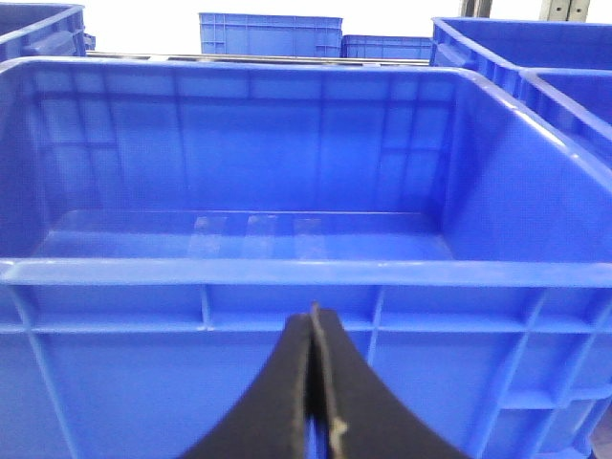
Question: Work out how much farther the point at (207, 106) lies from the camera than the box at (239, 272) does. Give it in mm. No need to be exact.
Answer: 274 millimeters.

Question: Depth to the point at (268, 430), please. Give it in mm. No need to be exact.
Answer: 68 millimeters.

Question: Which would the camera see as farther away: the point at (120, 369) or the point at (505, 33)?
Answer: The point at (505, 33).

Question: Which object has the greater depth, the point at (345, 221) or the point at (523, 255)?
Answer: The point at (345, 221).

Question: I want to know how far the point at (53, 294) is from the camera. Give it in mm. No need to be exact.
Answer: 179 millimeters.

